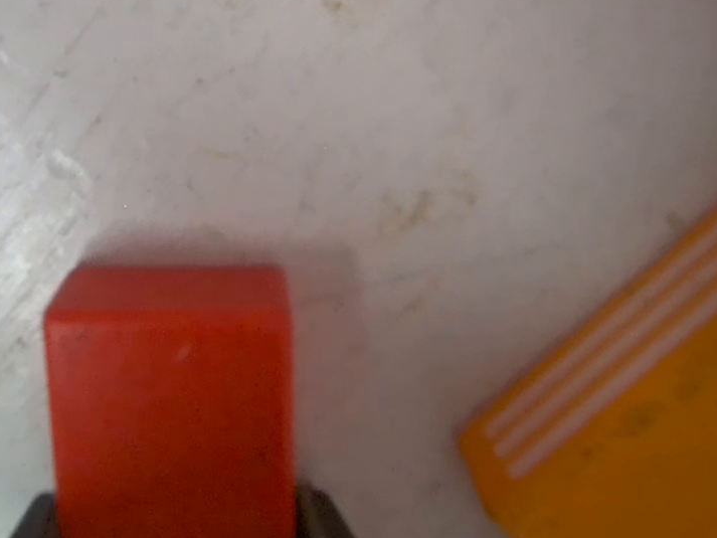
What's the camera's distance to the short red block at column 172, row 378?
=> The depth is 7.9 cm.
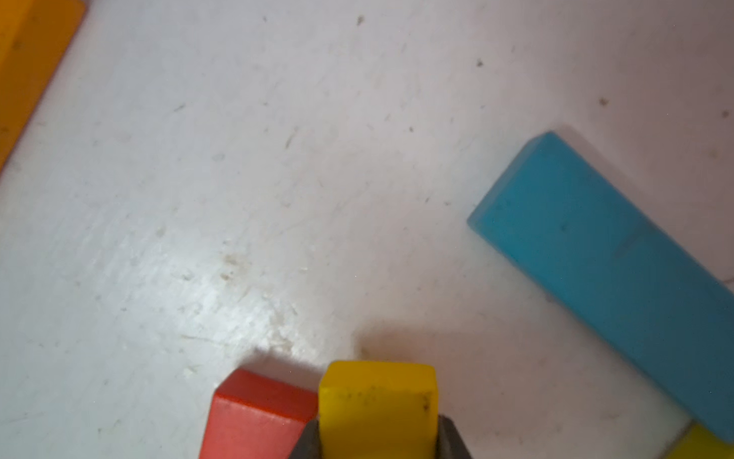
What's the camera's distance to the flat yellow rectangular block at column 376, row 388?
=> The depth is 8.1 cm.
